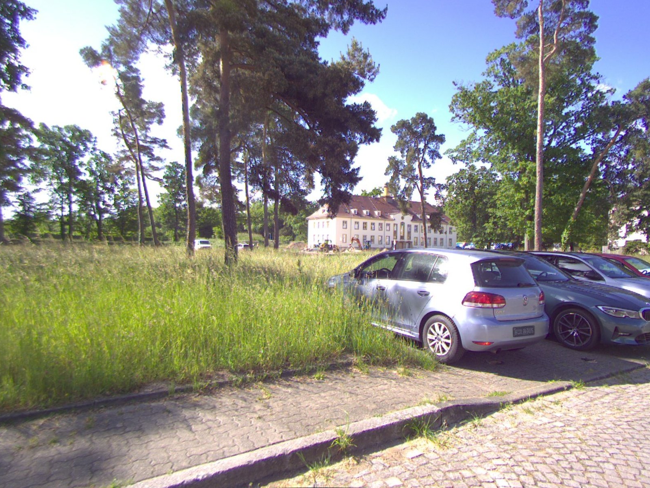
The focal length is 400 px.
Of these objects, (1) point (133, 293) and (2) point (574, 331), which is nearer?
(1) point (133, 293)

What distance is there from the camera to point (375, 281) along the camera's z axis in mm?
6253

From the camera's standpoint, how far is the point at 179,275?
4501 mm

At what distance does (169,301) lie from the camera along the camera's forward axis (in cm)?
449

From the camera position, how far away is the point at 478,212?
76369 millimetres

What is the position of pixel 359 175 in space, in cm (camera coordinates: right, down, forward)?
(95, -182, 1099)

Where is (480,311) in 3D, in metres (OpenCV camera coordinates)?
(1.92, 0.80, 4.94)

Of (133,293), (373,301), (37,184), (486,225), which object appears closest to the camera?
(133,293)

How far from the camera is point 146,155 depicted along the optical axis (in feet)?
170

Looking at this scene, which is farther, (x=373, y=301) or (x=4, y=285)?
(x=373, y=301)

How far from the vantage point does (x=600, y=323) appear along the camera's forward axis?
19.8 ft

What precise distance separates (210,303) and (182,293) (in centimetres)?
38

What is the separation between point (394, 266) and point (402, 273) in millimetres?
364

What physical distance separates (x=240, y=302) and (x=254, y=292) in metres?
0.23

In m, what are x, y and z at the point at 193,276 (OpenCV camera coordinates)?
(-1.63, 0.39, 4.96)

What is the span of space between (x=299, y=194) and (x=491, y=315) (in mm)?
48305

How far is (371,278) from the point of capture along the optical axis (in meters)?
5.42

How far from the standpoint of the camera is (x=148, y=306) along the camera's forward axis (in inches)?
174

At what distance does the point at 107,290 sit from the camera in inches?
169

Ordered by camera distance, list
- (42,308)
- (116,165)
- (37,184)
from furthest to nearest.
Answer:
(37,184), (116,165), (42,308)

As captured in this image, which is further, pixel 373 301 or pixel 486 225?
pixel 486 225

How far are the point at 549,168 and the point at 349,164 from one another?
5098cm

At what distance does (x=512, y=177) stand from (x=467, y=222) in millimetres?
29732
